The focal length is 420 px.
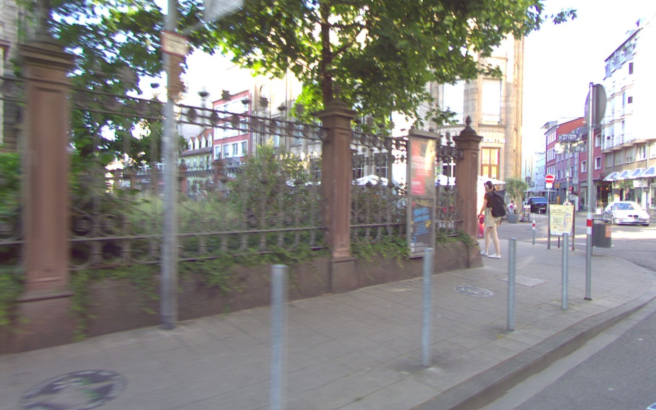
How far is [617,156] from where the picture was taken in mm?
47110

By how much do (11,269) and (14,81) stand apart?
151cm

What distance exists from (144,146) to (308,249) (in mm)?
24354

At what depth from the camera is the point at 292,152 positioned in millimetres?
9642

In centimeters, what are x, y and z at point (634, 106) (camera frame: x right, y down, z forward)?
(3019, -939, 4204)

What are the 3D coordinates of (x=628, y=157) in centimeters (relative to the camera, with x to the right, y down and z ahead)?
(3115, -473, 4418)

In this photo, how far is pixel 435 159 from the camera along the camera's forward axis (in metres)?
7.07

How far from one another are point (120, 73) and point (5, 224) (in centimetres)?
161

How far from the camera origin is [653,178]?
38.6m

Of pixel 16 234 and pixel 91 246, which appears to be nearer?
pixel 16 234

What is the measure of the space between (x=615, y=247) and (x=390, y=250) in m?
10.2

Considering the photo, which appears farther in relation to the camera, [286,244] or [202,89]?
[286,244]

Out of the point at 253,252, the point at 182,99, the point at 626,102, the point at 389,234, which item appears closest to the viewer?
the point at 182,99

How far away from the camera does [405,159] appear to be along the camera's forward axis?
6835 mm

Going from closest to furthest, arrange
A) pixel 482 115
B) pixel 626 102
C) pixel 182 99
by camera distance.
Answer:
pixel 182 99, pixel 482 115, pixel 626 102

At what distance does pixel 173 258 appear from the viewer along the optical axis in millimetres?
4301

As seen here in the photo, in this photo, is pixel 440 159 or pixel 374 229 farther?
pixel 440 159

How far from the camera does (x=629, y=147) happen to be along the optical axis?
44093mm

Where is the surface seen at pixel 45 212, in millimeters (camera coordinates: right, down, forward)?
(-2371, 58, 3504)

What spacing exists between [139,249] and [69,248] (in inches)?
25.3

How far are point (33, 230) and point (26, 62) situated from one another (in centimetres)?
134

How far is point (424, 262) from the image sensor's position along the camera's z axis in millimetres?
7005

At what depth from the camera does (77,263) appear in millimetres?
3858
